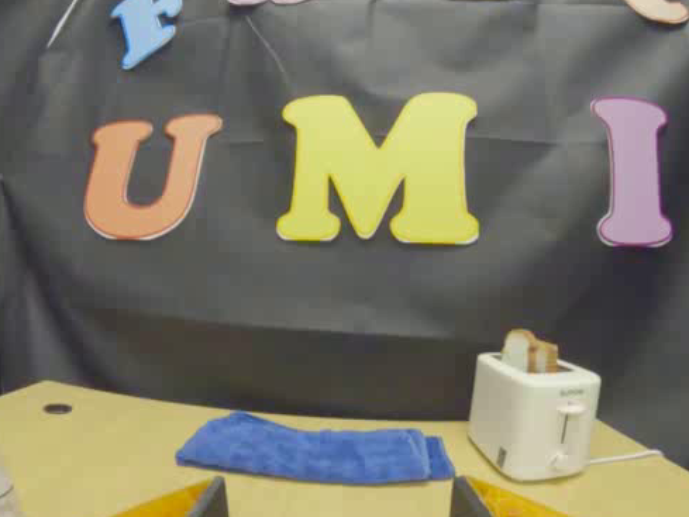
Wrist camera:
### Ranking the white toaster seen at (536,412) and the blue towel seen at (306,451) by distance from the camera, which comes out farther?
The blue towel

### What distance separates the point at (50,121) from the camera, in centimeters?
~91.1 centimetres

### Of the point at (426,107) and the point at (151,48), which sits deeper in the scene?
The point at (151,48)

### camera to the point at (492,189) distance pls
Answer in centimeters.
~77.4 centimetres

